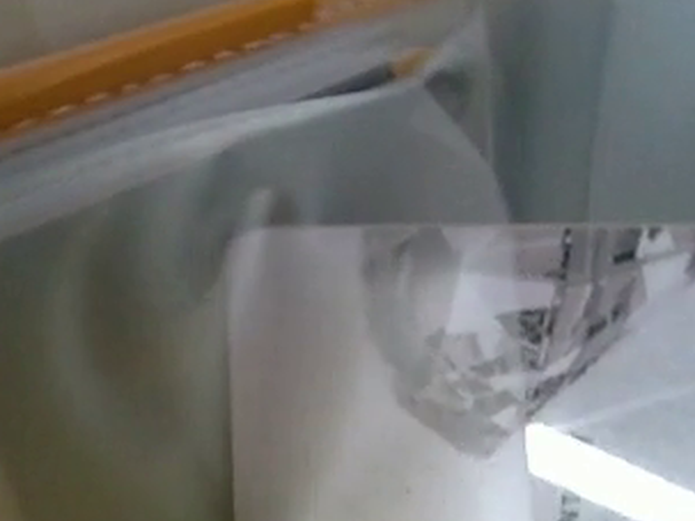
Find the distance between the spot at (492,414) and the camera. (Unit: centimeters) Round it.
It's about 9 cm away.

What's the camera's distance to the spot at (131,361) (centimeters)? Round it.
8 cm, roughly.

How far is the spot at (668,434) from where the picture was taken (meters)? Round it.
The depth is 0.09 m.

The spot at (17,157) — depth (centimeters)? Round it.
Roughly 7 cm.

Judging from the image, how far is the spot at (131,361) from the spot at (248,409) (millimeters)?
approx 13 mm

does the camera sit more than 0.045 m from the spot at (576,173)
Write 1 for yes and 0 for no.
1

